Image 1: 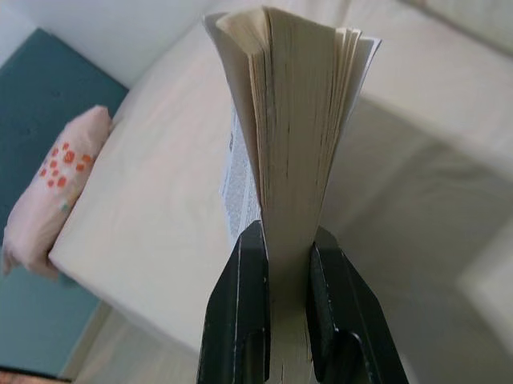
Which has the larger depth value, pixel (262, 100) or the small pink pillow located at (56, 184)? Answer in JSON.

{"value": "small pink pillow located at (56, 184)"}

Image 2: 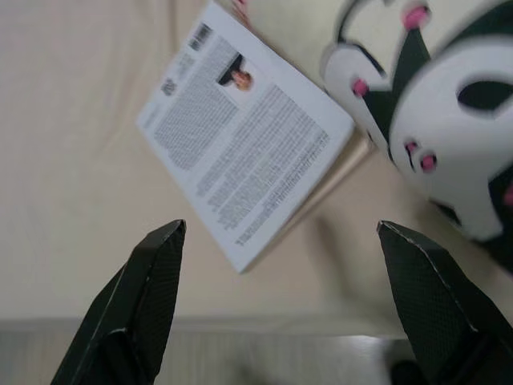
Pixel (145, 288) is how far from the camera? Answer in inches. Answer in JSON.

{"value_in": 2.9}

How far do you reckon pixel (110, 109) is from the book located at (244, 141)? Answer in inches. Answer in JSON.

{"value_in": 7.5}

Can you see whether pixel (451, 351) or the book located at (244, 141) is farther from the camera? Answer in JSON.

{"value": "book located at (244, 141)"}

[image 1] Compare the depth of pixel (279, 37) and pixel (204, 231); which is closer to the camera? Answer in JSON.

{"value": "pixel (279, 37)"}

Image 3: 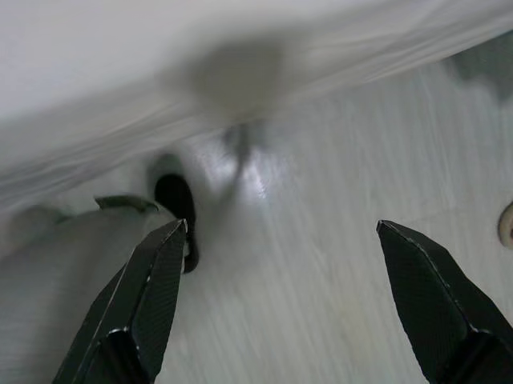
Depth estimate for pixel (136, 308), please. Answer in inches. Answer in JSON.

{"value_in": 2.8}

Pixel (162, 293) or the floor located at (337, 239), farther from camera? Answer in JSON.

{"value": "floor located at (337, 239)"}

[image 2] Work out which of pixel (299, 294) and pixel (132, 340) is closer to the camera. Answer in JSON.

{"value": "pixel (132, 340)"}

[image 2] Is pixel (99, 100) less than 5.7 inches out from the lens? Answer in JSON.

{"value": false}

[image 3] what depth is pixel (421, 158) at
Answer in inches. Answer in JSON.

{"value_in": 24.5}

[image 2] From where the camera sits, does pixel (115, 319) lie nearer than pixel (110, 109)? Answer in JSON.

{"value": true}

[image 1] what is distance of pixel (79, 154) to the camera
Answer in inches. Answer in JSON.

{"value_in": 42.5}

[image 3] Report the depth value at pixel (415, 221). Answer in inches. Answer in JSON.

{"value_in": 25.3}

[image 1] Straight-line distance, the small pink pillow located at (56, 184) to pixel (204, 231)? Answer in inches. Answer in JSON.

{"value_in": 36.7}

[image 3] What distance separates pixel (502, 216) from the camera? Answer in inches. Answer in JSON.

{"value_in": 25.5}

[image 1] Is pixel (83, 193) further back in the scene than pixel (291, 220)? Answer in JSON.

{"value": true}

